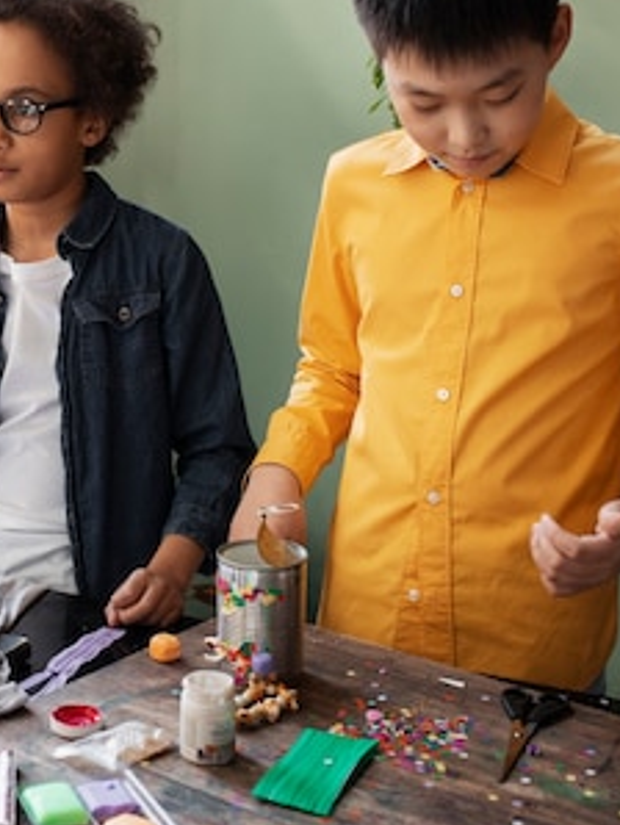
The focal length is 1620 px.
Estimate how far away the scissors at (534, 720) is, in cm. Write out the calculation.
Opposite edges: (507, 688), (507, 781)
Actual size across the line of sight ≈ 8.7 cm
Apparent size = 781 − 688 = 93 px
Depth = focal length × actual size / apparent size = 1620 × 8.7 / 93 = 151.5 cm
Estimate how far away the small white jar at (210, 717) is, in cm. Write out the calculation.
Opposite edges: (207, 669), (207, 766)
Actual size across the line of sight ≈ 8.6 cm
Apparent size = 766 − 669 = 97 px
Depth = focal length × actual size / apparent size = 1620 × 8.6 / 97 = 143.6 cm
